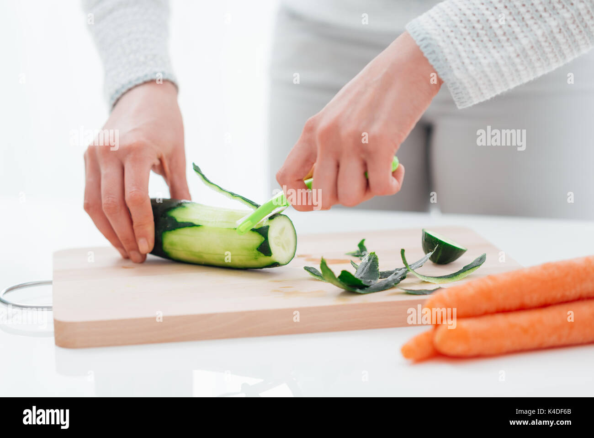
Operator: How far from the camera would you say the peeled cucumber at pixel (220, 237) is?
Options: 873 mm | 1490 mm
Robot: 873 mm
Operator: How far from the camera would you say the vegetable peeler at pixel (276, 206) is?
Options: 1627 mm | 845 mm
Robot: 845 mm
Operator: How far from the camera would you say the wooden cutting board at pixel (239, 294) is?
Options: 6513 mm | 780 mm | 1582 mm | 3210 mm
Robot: 780 mm
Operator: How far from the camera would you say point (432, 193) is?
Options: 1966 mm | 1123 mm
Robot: 1123 mm
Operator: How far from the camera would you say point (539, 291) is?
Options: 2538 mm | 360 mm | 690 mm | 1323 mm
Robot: 690 mm
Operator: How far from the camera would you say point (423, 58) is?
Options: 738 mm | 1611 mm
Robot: 738 mm
